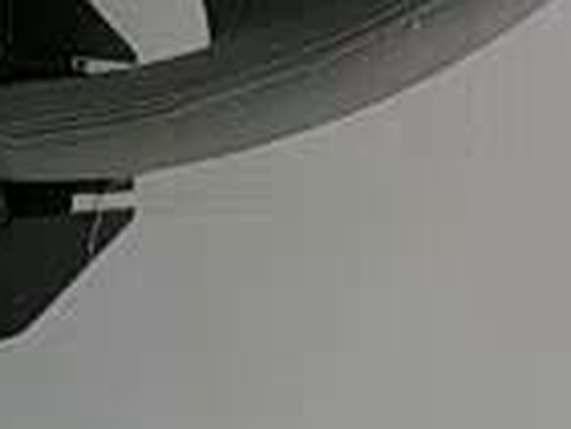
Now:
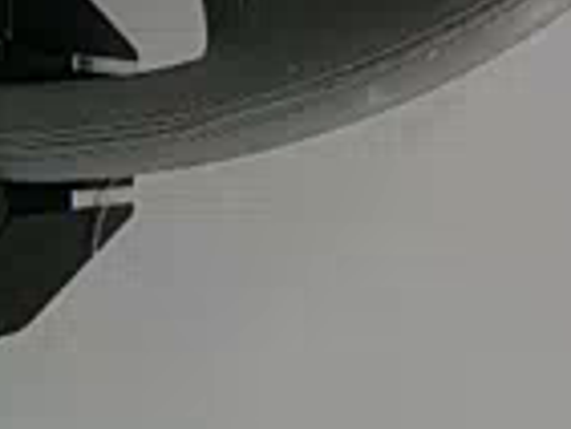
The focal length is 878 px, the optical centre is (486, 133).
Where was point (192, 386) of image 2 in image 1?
out of view
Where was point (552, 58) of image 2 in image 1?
[476, 216]
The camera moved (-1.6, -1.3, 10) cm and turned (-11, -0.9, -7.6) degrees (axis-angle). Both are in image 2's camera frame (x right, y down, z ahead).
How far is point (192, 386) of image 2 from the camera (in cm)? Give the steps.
Same point in image 1: out of view, so can't triangulate
Estimated depth ~ 24.1 cm
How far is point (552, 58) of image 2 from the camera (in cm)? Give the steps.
Same point in image 1: (476, 216)
Lens distortion: small
Corrected for the turn = (476, 216) rotated by (11, 0.9, 7.6) degrees = (490, 46)
Shift in x = 490 - 552 = -62 px
Pixels from centre = 490 - 486 = 4 px
Depth = (focal length * move right - pixels from centre * move ahead) / shift = (878 * (-1.6) - 4 * 10) / (-62) = (-1404.8 - 40) / (-62) = -1444.8 / (-62) = 23.3 cm
